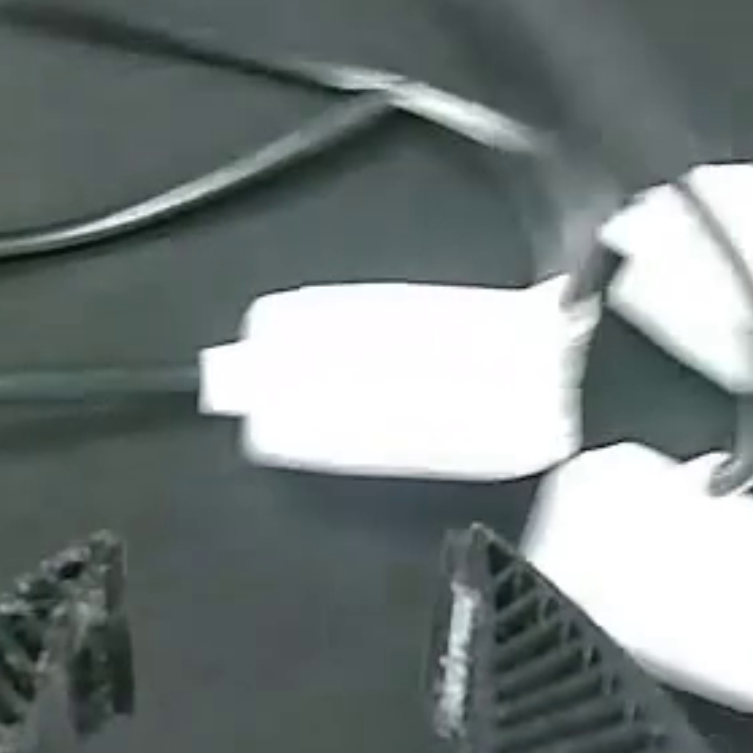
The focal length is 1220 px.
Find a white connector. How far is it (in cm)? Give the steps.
Pixel: (398, 381)
Opposite edges: (398, 284), (404, 476)
Size in the image = sqrt((404 - 398)^2 + (476 - 284)^2) = 192 px
True size: about 3.2 cm
Depth = focal length * true size / size in the image = 1220 * 3.2 / 192 = 20.3 cm
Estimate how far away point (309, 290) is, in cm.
21.7
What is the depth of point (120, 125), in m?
0.219
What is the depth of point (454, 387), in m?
0.192
